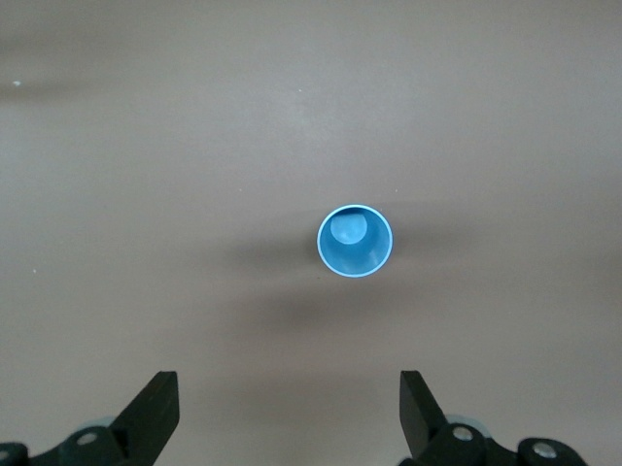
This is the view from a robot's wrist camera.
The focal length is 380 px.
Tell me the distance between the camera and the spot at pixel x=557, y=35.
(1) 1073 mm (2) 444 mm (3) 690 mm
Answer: (2) 444 mm
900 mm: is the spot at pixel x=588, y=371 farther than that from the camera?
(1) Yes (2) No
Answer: (2) No
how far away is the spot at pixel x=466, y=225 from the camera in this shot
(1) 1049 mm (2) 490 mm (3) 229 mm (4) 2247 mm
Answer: (2) 490 mm
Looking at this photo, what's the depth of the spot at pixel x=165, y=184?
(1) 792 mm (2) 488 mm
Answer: (2) 488 mm
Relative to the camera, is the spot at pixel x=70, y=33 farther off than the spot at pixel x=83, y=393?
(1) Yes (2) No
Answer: (2) No
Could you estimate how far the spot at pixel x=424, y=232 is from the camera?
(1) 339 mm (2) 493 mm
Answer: (2) 493 mm
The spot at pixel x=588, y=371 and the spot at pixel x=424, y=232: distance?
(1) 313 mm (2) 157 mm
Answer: (1) 313 mm
